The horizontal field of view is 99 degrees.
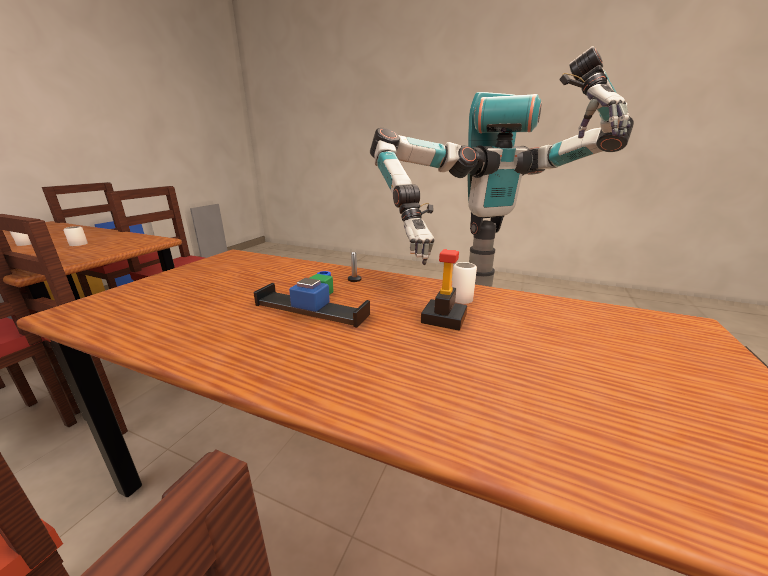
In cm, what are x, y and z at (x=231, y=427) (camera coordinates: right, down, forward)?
(-71.1, 65.0, 154.1)

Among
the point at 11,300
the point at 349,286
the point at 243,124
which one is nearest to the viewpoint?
the point at 349,286

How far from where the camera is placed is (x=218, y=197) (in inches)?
151.69

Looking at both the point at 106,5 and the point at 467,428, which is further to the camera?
the point at 106,5

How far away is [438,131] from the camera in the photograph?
3.286 meters

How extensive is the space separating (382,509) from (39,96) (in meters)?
3.473

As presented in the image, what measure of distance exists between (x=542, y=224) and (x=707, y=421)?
2.929 m

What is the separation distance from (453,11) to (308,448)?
11.709ft

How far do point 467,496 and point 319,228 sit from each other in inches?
140.27

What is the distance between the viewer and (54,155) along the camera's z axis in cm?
248.0

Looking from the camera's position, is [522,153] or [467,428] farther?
[522,153]

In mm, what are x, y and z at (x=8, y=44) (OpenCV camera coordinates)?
(-2484, -1611, 2188)

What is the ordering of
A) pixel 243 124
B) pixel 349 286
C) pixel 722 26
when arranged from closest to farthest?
pixel 349 286, pixel 722 26, pixel 243 124

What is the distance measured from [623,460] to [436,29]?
3.598 m

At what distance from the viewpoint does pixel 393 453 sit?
0.528 meters

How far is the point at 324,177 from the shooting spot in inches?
155.71

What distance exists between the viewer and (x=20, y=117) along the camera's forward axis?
228.8 cm

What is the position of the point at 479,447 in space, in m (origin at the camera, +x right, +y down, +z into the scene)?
(0.155, 0.258, 0.535)

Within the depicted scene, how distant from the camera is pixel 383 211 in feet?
12.515

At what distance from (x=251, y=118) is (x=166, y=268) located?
9.980 ft

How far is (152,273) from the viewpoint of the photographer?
2.010 metres

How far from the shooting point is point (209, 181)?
12.182 feet

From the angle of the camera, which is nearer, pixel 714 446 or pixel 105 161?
pixel 714 446
